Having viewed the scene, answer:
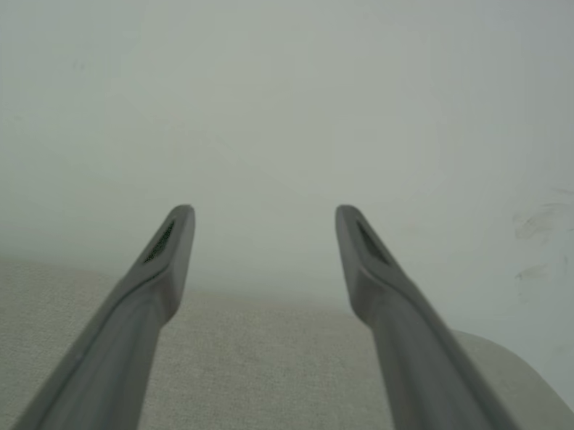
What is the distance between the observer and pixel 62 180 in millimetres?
565

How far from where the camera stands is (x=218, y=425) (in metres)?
0.278

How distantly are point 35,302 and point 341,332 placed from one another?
342mm

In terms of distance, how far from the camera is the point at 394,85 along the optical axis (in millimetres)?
518

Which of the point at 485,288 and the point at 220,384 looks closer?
the point at 220,384

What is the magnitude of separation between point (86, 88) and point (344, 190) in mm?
430

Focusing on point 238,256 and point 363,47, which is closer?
point 363,47

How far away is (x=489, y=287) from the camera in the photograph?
0.626m

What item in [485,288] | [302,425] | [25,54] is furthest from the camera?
[485,288]

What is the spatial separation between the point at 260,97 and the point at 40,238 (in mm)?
463

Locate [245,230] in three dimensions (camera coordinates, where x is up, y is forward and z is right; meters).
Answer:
(-0.026, 0.591, -0.069)

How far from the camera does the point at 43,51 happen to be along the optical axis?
1.629ft

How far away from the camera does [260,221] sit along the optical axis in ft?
1.922

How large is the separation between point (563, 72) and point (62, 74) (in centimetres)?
74.1

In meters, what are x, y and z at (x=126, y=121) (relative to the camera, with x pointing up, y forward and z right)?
(0.147, 0.532, -0.251)

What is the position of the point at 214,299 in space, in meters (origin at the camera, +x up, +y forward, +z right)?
(-0.105, 0.446, -0.091)

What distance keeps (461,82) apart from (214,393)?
1.673 ft

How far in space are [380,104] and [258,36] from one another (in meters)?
0.202

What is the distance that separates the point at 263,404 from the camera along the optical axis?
0.997 ft

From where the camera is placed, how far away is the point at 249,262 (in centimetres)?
61.0

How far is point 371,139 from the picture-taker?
54.3 cm

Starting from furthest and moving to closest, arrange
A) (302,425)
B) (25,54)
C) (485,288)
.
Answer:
(485,288), (25,54), (302,425)

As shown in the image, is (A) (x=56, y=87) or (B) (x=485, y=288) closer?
(A) (x=56, y=87)
